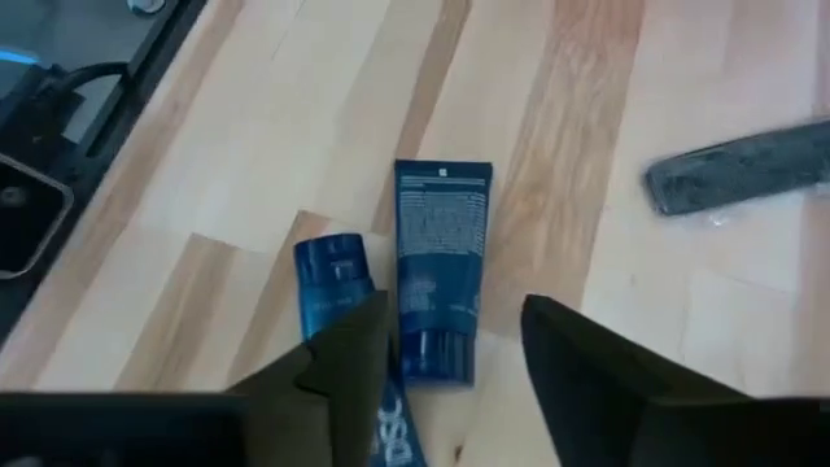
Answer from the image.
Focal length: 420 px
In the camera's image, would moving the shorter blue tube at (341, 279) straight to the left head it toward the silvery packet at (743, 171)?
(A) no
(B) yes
(A) no

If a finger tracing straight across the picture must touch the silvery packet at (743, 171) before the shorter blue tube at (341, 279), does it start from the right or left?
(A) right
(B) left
(A) right

